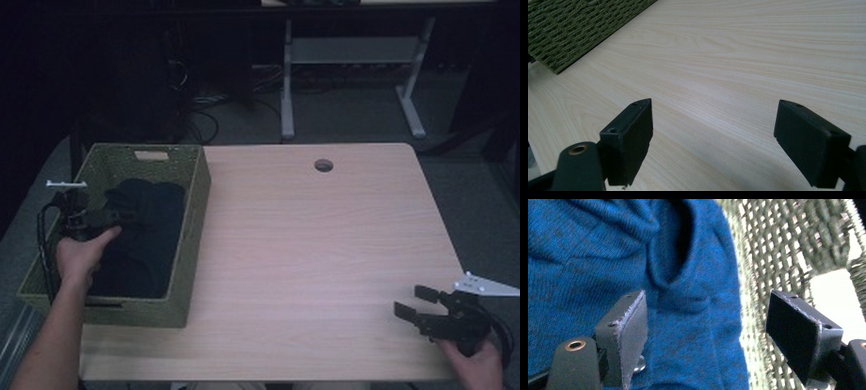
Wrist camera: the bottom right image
how much farther is the point at (718, 303) compared to the point at (542, 201)
About 7.0 centimeters

the point at (693, 296) vs the blue sweater at (575, 263), which is further away
The point at (693, 296)

How far do you reckon the point at (755, 285) is from the blue sweater at (575, 263)?
About 19.1 centimeters

Checking: how far is the point at (755, 285) from my camera right now?
About 24.9 centimeters

the camera and the point at (684, 288) more than 10 centimeters apart? True or false?
True

Between the point at (542, 201) and the point at (718, 303), how far is it?
About 15.0 centimeters

